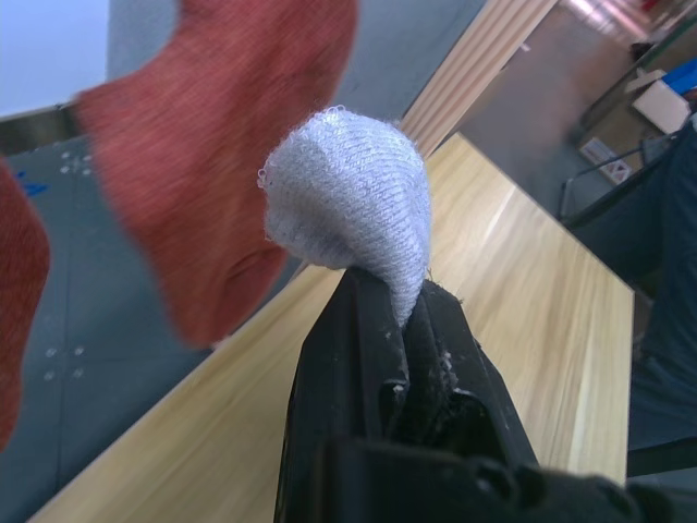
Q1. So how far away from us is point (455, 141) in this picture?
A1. Roughly 18.4 inches from the viewpoint.

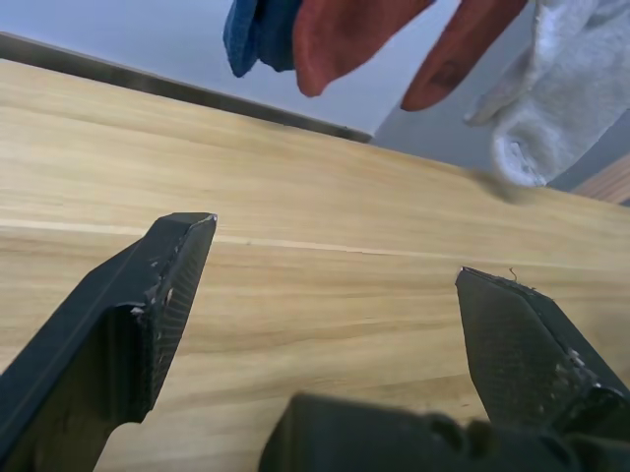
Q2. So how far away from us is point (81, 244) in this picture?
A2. Roughly 7.8 inches from the viewpoint.

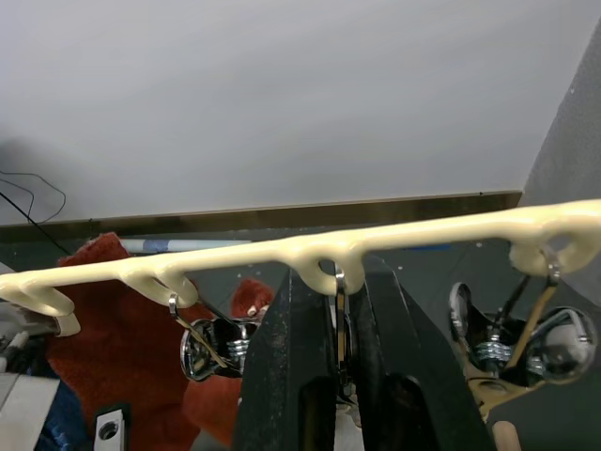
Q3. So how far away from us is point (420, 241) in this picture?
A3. Roughly 2.5 inches from the viewpoint.

